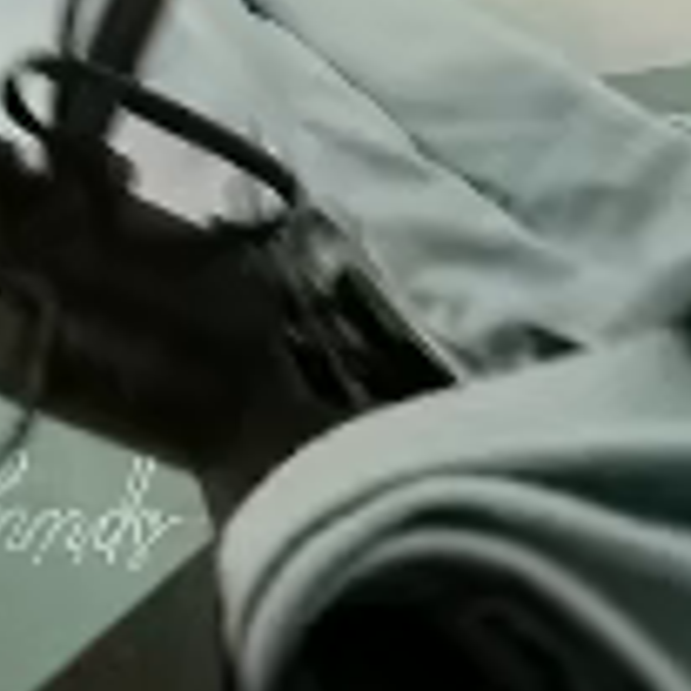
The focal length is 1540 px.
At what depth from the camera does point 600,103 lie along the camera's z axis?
0.448 meters

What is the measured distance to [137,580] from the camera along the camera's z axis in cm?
53.1

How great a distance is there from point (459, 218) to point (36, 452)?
0.199 metres

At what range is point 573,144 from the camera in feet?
1.475

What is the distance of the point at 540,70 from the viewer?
46.1cm

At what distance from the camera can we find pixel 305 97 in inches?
19.32

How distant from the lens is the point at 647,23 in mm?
453

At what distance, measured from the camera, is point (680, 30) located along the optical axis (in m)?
0.447

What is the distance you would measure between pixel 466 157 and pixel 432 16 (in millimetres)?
51

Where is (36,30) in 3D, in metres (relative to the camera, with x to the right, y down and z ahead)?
(-0.119, -0.122, 0.584)

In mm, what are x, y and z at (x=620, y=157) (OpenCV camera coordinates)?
(78, -54, 441)

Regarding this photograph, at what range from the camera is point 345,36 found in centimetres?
49.4

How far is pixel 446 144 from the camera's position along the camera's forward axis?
471mm

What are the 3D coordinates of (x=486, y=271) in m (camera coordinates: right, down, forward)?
(0.041, -0.021, 0.447)
